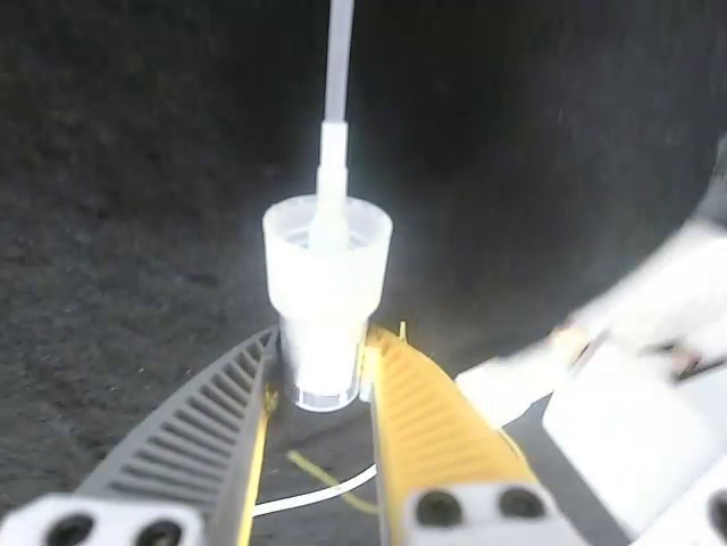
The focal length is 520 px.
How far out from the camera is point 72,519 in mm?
70

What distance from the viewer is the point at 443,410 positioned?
0.335 ft

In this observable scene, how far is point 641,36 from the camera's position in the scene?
0.456 feet

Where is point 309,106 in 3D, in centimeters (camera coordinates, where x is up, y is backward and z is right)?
(4.0, -13.2, -1.1)

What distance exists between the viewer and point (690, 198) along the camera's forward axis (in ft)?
0.58

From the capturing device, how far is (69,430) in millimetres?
169

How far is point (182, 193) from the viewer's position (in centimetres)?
13.7

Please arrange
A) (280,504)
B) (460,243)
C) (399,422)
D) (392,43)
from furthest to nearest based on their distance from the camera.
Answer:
(280,504)
(460,243)
(392,43)
(399,422)

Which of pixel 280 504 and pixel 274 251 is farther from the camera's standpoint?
pixel 280 504

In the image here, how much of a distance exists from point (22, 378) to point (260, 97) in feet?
0.36

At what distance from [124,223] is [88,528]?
3.40 inches

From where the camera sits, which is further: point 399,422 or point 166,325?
point 166,325

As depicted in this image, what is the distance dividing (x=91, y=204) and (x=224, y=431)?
0.244 feet

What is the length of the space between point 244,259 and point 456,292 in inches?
2.75

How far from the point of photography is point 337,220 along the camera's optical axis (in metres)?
0.10

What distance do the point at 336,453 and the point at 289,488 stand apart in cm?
2.5

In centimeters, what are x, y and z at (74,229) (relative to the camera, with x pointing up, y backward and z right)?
(0.9, -13.6, -7.3)

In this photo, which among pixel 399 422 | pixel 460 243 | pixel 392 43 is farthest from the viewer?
pixel 460 243

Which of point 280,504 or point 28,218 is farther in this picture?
point 280,504

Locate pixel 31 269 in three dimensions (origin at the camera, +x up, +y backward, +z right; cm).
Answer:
(-0.1, -13.9, -8.6)

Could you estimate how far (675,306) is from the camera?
196 millimetres

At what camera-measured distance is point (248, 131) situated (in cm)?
13.2

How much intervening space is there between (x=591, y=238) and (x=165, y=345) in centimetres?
14.1
